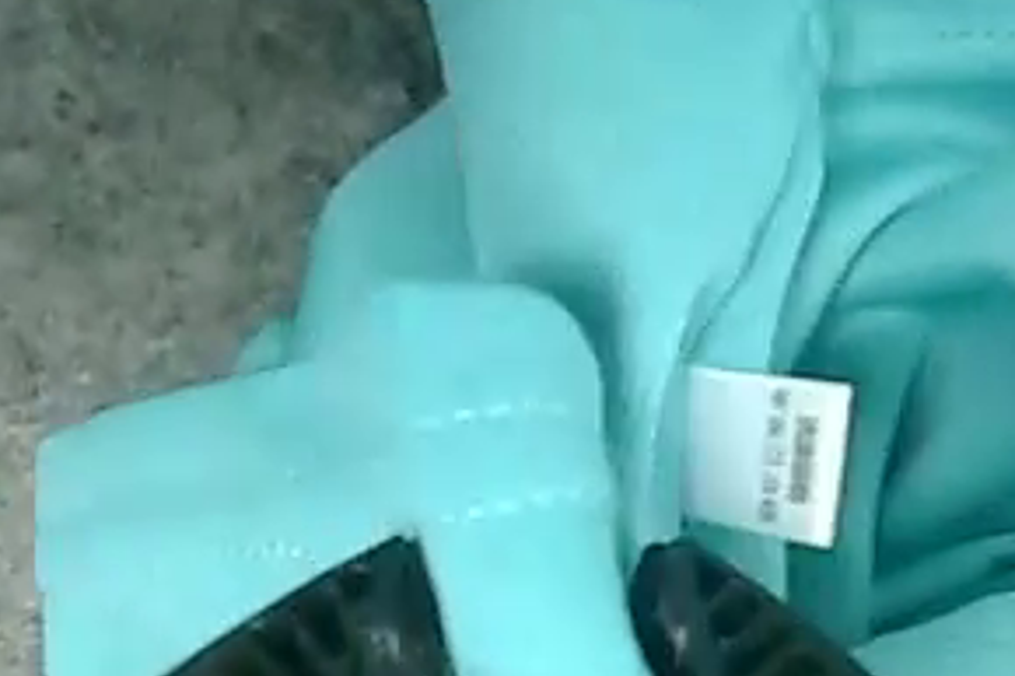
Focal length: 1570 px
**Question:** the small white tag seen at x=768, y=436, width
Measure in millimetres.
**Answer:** 15 mm

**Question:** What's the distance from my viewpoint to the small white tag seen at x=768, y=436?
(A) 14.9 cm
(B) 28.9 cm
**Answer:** A

